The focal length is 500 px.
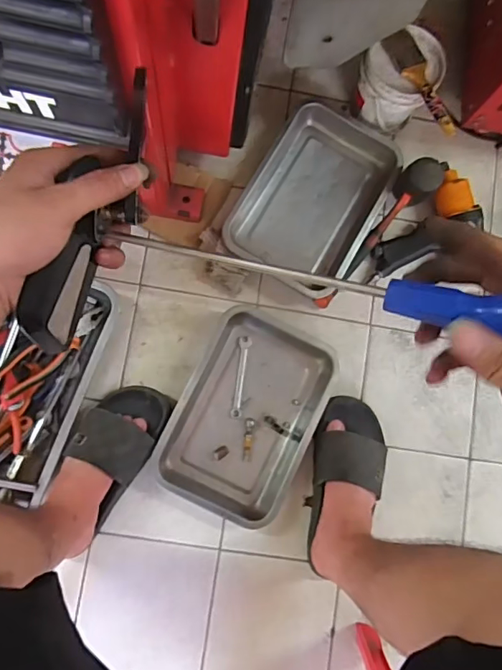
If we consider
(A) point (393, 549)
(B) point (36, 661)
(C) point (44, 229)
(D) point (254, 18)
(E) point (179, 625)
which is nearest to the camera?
(C) point (44, 229)

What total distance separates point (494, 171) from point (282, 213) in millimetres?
422

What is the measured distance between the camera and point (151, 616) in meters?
0.777

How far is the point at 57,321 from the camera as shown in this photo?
1.108 feet

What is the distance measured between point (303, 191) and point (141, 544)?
647 mm

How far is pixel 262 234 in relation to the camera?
2.833 ft

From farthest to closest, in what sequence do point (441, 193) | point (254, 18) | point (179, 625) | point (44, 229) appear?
point (441, 193), point (179, 625), point (254, 18), point (44, 229)

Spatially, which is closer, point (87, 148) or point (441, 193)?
point (87, 148)

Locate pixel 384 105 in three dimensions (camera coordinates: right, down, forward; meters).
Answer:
(0.218, -0.375, 0.811)

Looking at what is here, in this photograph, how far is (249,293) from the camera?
0.850 meters

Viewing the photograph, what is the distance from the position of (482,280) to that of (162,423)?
57.1 centimetres

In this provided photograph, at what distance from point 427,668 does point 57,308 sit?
0.374 metres

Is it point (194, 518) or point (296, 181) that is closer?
point (194, 518)

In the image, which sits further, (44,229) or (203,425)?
(203,425)

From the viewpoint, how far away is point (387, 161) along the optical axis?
90.3 cm

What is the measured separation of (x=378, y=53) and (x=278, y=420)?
0.618 meters

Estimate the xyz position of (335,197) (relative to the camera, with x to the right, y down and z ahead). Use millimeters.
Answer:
(153, -247, 894)

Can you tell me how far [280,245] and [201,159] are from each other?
0.208 metres

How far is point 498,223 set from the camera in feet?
3.052

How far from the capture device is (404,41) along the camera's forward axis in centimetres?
80.1

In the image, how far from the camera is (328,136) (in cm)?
90.2

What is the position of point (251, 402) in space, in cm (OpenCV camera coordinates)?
(0.1, 11.5, 84.6)

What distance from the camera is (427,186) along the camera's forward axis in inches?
32.13
